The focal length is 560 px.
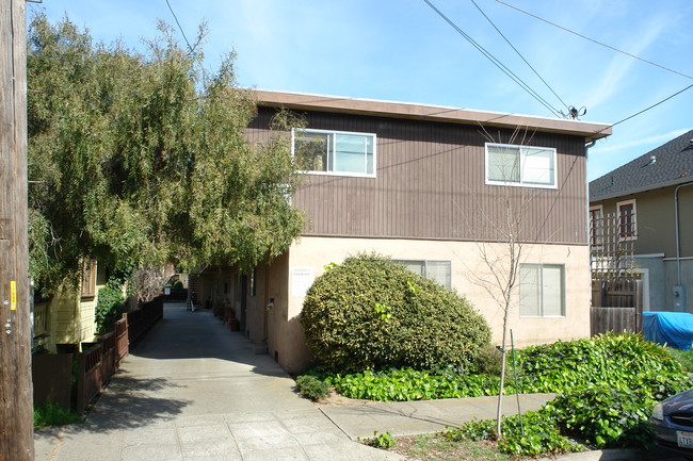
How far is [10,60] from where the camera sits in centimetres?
452

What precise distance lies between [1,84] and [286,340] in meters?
7.85

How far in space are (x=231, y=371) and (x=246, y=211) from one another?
206 inches

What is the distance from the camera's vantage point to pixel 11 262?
437 centimetres

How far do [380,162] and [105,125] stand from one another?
6.81 meters

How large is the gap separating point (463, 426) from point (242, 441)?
9.75 ft

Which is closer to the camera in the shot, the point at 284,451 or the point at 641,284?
the point at 284,451

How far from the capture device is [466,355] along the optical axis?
10.3 m

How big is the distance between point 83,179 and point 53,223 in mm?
817

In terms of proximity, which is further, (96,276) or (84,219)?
(96,276)

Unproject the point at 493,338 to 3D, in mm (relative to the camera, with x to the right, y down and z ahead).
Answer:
(3324, 2441, 12727)

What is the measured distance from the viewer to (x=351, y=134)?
40.1 ft

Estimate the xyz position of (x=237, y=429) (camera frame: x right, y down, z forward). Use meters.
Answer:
(-1.48, 2.71, 7.62)

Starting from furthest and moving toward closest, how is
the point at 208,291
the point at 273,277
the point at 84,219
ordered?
1. the point at 208,291
2. the point at 273,277
3. the point at 84,219

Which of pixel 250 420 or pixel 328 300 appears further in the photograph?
pixel 328 300

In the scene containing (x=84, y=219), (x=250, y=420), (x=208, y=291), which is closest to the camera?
(x=84, y=219)

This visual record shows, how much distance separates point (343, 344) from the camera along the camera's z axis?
970 cm

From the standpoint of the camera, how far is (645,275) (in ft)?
65.7

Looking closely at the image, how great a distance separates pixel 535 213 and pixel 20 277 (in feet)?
37.4

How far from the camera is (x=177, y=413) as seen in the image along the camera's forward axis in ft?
27.3

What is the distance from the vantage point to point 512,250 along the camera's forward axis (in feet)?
23.9

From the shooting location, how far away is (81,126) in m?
6.50

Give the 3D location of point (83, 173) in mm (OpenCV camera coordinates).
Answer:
(-3052, -669, 6520)
